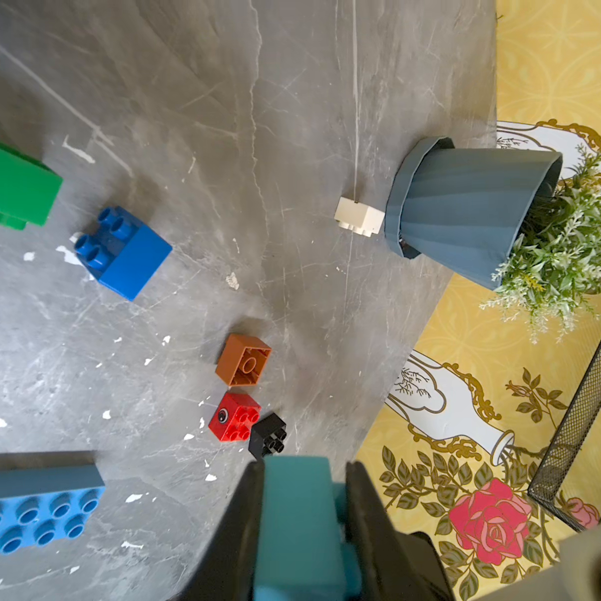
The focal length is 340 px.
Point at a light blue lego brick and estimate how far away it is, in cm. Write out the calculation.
Position in the image: (13, 510)
Endpoints: (17, 470), (26, 546)
Apparent span = √((26 - 17)² + (546 - 470)²) = 77 px
True span ≈ 4.0 cm
Depth = focal length · true span / apparent span = 340 · 4.0 / 77 = 17.7 cm
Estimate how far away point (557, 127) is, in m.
0.524
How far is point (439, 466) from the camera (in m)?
0.635
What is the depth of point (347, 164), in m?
0.294
